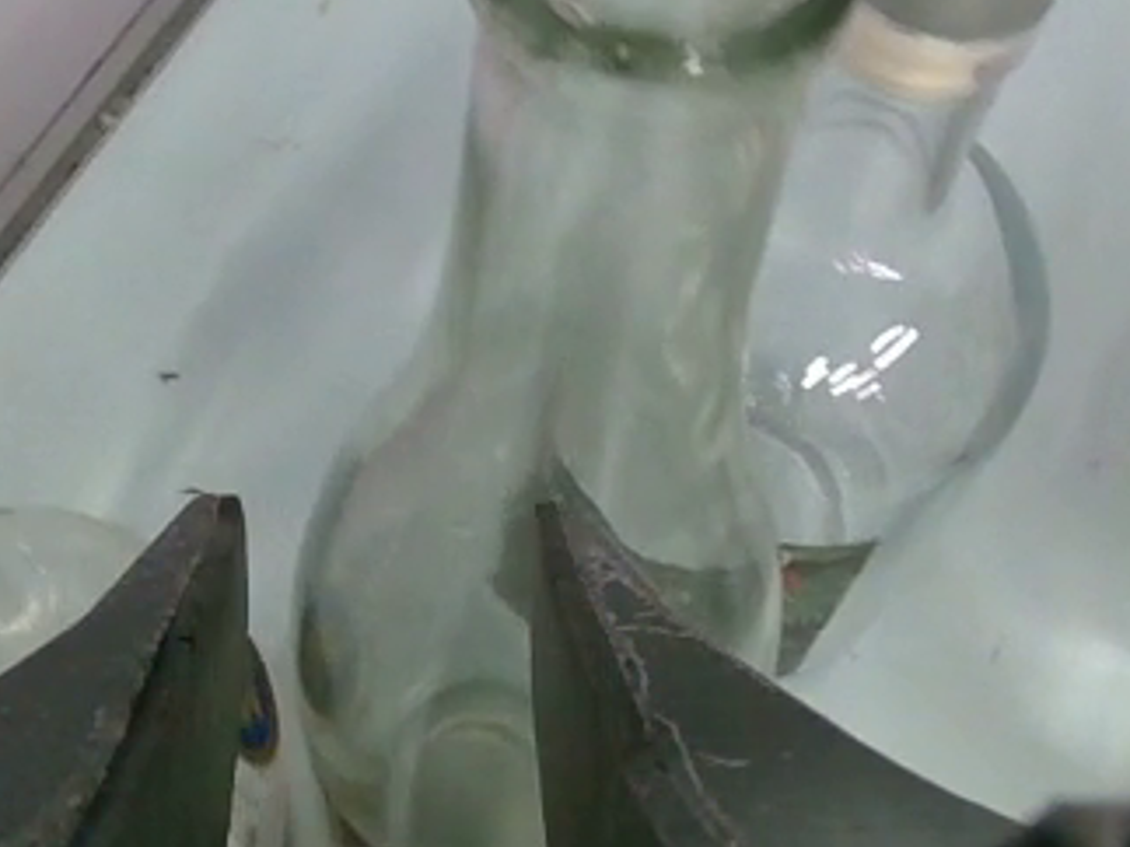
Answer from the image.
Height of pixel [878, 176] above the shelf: 180 mm
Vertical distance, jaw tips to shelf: 238 mm
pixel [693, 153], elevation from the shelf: 276 mm
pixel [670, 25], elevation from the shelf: 290 mm
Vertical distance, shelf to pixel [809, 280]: 155 mm
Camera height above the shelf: 375 mm
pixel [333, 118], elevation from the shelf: 0 mm
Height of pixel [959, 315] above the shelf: 141 mm
